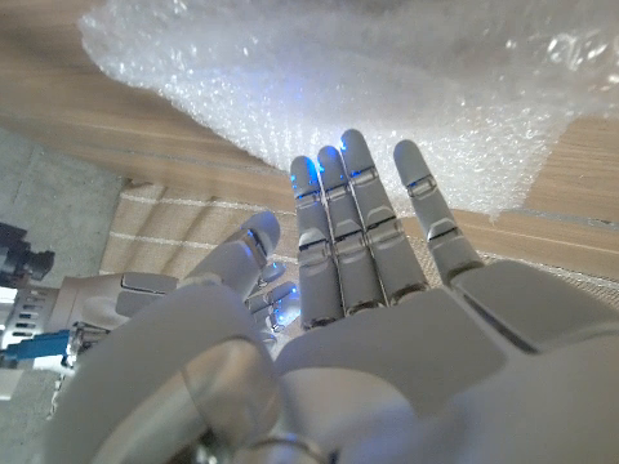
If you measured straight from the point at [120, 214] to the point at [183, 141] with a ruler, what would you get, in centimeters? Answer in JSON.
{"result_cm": 66.2}

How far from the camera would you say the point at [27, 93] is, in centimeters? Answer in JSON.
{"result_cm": 38.7}

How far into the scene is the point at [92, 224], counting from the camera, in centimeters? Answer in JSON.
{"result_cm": 89.3}

